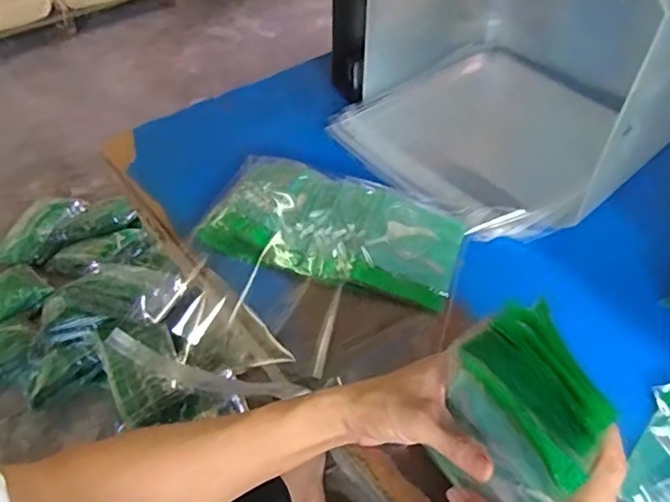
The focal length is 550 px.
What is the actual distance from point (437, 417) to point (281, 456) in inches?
4.95

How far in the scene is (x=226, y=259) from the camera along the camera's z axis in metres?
0.624

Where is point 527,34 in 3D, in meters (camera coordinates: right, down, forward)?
(0.323, -0.364, 0.911)

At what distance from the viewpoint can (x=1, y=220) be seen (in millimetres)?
1852

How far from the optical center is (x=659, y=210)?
25.94 inches

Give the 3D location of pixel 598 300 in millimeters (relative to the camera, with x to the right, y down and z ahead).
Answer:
(279, 52, 586)

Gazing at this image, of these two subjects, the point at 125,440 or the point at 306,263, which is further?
the point at 306,263

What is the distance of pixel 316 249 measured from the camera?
2.003ft

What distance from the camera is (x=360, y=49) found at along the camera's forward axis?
0.793 m

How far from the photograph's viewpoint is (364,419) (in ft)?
1.399

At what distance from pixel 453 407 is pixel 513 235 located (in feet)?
0.913

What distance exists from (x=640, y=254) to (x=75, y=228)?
4.944 feet

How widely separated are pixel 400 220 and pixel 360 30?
0.314 metres

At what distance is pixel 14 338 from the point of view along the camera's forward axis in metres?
1.429

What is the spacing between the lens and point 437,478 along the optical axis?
0.446 meters

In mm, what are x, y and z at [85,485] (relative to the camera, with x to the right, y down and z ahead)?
(-179, 168, 401)

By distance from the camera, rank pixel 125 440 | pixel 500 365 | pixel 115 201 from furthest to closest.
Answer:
1. pixel 115 201
2. pixel 125 440
3. pixel 500 365

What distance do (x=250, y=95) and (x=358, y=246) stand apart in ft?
1.245

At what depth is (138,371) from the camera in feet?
4.044

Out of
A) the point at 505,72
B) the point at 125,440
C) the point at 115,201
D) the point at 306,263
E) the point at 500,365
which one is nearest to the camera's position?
the point at 500,365

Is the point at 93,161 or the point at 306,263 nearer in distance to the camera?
the point at 306,263

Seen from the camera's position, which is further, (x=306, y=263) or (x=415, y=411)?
(x=306, y=263)

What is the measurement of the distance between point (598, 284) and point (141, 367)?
3.223ft
